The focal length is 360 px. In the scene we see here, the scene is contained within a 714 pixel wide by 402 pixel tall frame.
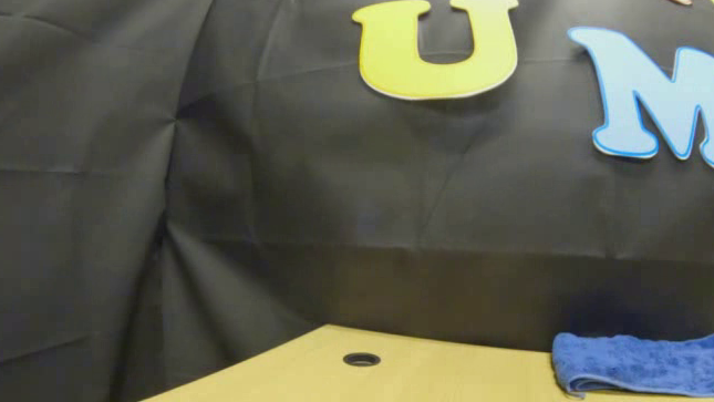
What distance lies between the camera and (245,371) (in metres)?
0.390

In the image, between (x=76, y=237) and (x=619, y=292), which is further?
(x=76, y=237)

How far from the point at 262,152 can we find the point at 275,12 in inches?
19.74

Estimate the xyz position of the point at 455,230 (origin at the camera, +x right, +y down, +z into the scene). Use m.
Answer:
(0.161, 0.051, 0.556)

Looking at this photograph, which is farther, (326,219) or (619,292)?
(326,219)

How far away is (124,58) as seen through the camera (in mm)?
641

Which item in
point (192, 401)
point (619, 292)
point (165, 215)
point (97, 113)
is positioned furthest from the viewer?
point (165, 215)

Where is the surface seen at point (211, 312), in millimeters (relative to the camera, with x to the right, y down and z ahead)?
(-333, 275, 709)

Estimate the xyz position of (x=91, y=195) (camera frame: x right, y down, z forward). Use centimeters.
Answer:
(-53.4, -4.7, 56.7)

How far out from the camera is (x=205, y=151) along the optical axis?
74.0cm

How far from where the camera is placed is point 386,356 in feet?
1.589

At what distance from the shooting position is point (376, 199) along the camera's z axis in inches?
24.11

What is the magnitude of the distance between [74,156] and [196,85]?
0.370 meters

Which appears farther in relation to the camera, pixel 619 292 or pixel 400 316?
pixel 400 316

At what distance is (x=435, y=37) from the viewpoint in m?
0.631

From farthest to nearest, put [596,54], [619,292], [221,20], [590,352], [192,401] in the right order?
[221,20], [596,54], [619,292], [590,352], [192,401]

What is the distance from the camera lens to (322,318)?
2.164 ft

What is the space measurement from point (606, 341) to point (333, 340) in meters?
0.467

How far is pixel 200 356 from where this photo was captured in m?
0.699

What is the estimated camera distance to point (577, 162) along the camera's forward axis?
0.484 metres

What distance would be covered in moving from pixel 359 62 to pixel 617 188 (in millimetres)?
536

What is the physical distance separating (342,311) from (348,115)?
425mm

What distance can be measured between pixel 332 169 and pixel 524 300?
423 millimetres
